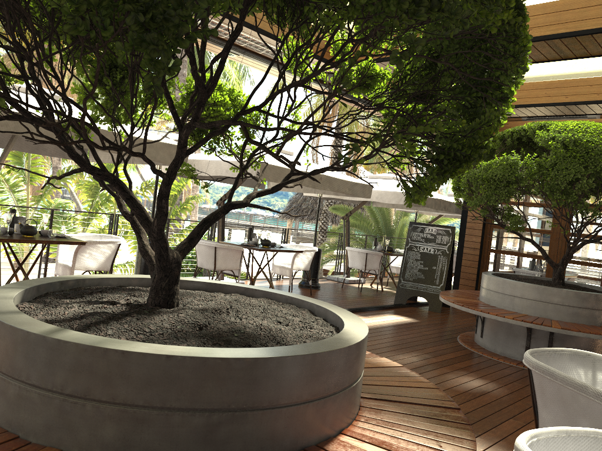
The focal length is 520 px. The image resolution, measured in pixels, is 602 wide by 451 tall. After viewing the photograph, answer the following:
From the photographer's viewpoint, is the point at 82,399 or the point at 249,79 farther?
the point at 249,79

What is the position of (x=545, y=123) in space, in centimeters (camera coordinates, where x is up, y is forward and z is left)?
(100, 560, -263)

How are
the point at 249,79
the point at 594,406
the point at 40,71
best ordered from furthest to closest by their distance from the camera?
the point at 249,79, the point at 40,71, the point at 594,406

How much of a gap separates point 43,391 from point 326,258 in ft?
51.3

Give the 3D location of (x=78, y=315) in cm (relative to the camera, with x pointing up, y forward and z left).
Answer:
(-39, 201, 86)

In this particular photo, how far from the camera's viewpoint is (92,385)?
5.10 feet

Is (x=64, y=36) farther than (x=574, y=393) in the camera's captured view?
Yes

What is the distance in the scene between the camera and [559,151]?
5020 millimetres

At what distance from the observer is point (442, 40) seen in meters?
1.91

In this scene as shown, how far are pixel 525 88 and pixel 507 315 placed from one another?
2.99 metres

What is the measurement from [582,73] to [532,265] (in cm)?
325

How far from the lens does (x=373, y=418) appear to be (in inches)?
82.6

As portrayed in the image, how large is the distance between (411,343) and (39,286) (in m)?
4.41

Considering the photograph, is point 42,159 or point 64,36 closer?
point 64,36

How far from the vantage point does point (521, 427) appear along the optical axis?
145 inches

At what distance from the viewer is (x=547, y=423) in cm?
234

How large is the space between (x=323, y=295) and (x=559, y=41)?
5414 millimetres

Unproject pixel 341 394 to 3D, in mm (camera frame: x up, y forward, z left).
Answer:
(-662, 1921, -151)

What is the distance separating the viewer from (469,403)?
4038mm

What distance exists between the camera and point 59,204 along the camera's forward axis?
42.0 feet

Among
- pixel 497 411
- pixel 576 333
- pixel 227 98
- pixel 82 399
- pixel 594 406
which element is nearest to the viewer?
pixel 82 399

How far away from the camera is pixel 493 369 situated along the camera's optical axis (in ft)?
16.9

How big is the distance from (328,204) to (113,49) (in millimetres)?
14738
